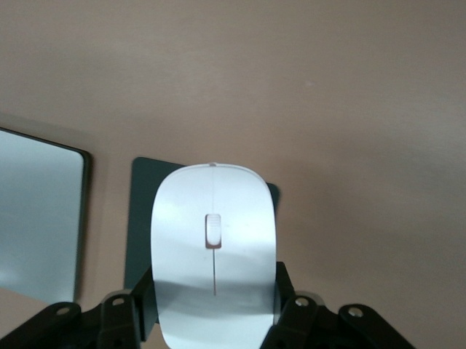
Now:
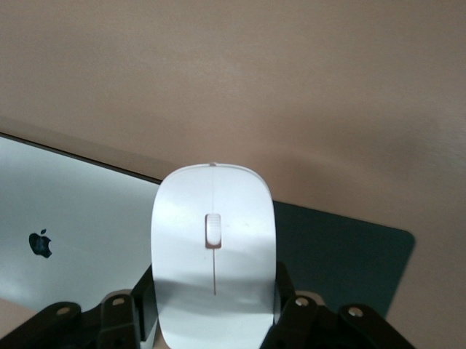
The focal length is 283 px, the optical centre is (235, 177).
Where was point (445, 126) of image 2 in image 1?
[292, 92]
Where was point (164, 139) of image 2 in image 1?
[71, 110]
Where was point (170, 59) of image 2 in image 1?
[70, 40]
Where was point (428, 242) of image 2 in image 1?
[291, 193]
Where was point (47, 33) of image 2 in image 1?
out of view
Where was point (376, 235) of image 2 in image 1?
hidden
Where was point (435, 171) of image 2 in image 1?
[288, 131]
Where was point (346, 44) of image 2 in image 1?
[208, 24]
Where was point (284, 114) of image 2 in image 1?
[165, 85]
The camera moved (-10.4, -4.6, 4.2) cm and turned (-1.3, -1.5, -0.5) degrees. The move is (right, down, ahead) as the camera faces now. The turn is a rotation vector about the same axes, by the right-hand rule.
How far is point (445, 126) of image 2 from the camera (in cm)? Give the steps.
In image 1: (292, 92)
Lens distortion: small
Corrected for the turn = (292, 92) rotated by (1.3, 1.5, 0.5) degrees = (301, 85)
Shift in x = 301 − 445 = -144 px
Pixels from centre = 301 − 235 = 66 px
Depth = (focal length × move right − pixels from centre × move ahead) ÷ shift = (283 × (-10.4) − 66 × 4.2) ÷ (-144) = (-2943.2 − 277.2) ÷ (-144) = -3220.4 ÷ (-144) = 22.4 cm
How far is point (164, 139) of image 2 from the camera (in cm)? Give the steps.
In image 1: (71, 110)
Lens distortion: small
Corrected for the turn = (71, 110) rotated by (1.3, 1.5, 0.5) degrees = (80, 103)
Shift in x = 80 − 164 = -84 px
Pixels from centre = 80 − 235 = -155 px
Depth = (focal length × move right − pixels from centre × move ahead) ÷ shift = (283 × (-10.4) − (-155) × 4.2) ÷ (-84) = (-2943.2 − (-651)) ÷ (-84) = -2292.2 ÷ (-84) = 27.3 cm
